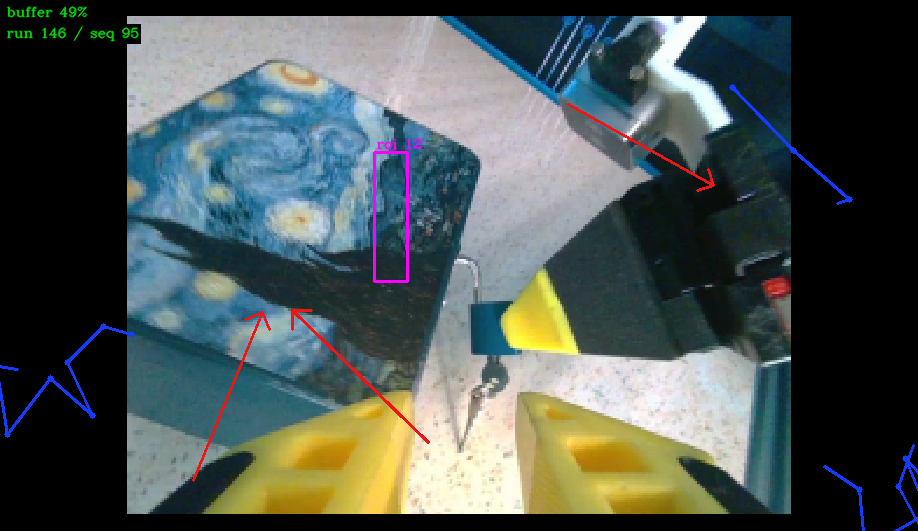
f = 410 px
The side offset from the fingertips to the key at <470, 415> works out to 3 millimeters right.
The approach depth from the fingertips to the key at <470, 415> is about 80 millimeters.
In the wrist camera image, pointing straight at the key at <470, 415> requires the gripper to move down.
